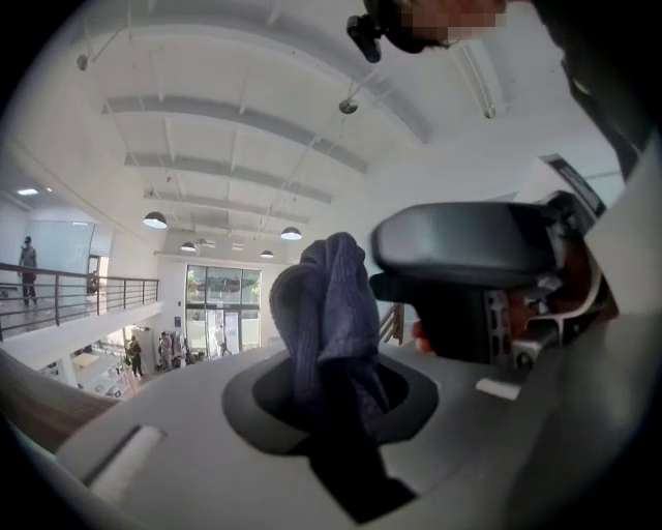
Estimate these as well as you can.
What depth does the camera see point (310,173) at? Reply in plain English.
Answer: 3.22 meters from the camera.
What depth does the camera see point (245,273) at? Reply in plain English.
Answer: 6.49 meters from the camera.
What depth does the camera see point (241,133) at? Reply in plain English.
Answer: 2.05 meters from the camera.
What depth does the camera see point (308,239) at? Reply in plain English.
Answer: 5.30 meters from the camera.
What depth does the camera see point (266,207) at? Reply in plain English.
Answer: 4.46 meters from the camera.
What depth does the camera see point (221,266) at? Reply in plain English.
Answer: 5.89 meters from the camera.
Now find how far point (260,137) is from point (245,273). Reply in plain English.
Answer: Straight line: 5.66 meters.
Point (310,173) from point (241,133), distance? Reply in plain English.
Answer: Close to 1.65 meters.
